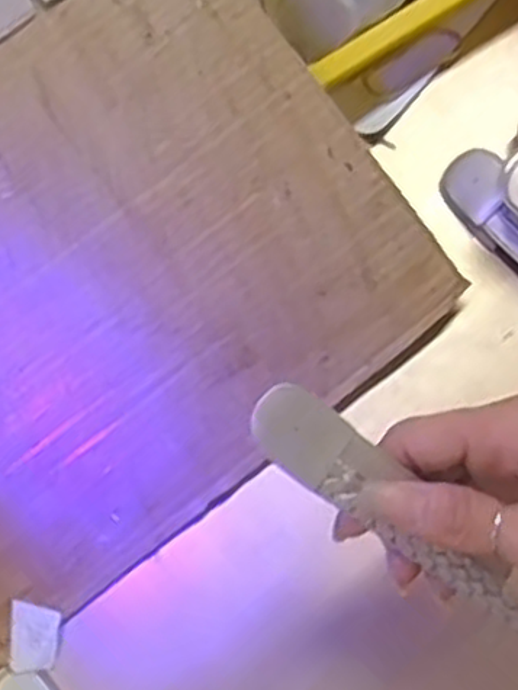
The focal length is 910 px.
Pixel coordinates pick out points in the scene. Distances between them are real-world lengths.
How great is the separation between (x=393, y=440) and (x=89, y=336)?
0.498 ft

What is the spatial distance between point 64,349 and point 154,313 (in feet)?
0.143

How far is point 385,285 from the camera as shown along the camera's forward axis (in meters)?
0.425

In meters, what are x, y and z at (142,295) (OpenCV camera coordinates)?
(-0.053, -0.022, 0.407)

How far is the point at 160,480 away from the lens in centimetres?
40.4

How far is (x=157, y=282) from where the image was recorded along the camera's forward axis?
0.407 m

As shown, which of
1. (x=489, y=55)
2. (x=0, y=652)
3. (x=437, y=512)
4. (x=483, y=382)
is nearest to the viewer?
(x=437, y=512)

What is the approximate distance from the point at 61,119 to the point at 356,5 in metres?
0.150

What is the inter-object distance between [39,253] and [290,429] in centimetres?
16.0

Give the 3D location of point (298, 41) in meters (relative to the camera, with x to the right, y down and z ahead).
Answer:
(0.019, -0.153, 0.466)

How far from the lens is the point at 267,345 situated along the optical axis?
1.367 ft

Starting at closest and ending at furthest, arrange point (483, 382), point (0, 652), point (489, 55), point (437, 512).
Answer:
point (437, 512) → point (0, 652) → point (483, 382) → point (489, 55)

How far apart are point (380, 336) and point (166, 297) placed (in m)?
0.101

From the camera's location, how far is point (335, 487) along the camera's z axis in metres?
0.312

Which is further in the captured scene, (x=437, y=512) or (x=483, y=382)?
(x=483, y=382)

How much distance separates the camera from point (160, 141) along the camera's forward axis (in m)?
0.411

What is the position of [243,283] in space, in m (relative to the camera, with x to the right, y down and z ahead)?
(-0.008, -0.028, 0.416)

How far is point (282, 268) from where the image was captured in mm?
420

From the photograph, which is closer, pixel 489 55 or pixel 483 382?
pixel 483 382

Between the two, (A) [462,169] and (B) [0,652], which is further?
(A) [462,169]

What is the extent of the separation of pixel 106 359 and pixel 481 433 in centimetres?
17.1

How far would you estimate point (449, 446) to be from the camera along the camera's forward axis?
1.035 feet

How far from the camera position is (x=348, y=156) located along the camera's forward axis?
42.8 centimetres
